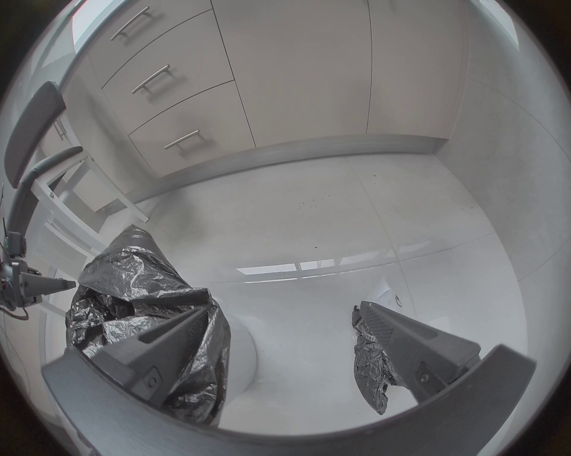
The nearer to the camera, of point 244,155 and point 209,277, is point 209,277.
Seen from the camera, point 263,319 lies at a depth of 28 cm.
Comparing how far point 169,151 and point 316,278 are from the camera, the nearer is point 316,278.
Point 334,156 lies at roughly 57 cm from the camera.
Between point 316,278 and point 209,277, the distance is 26 cm.
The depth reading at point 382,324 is 7 cm.
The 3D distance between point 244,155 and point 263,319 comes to 56 cm.
